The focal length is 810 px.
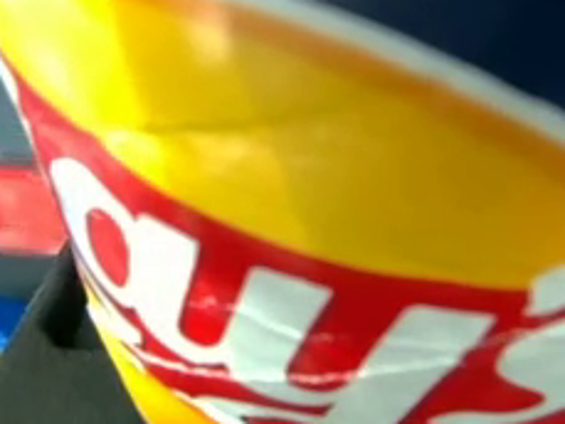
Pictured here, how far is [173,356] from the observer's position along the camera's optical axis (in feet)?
0.212

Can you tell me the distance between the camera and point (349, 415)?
66 millimetres

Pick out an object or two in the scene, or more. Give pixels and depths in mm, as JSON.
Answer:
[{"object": "blue chip can", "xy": [507, 57], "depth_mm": 40}]

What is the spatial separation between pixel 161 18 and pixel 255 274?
0.064 ft

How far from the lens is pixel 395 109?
43 millimetres

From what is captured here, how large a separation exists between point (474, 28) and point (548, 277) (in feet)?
0.067

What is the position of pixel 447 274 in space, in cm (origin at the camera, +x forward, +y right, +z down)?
(5.2, 1.1, 0.4)

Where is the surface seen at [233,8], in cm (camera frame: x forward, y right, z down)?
(4.0, -0.2, -1.0)

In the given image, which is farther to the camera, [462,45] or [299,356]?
[299,356]

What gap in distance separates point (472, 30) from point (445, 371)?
0.097 ft

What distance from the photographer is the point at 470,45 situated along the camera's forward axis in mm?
40

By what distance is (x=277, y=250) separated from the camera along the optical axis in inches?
2.05

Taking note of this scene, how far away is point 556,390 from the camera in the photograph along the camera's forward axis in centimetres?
6.3

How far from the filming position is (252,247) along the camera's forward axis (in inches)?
2.06

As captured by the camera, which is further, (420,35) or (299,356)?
(299,356)

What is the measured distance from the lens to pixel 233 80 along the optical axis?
4.3 cm
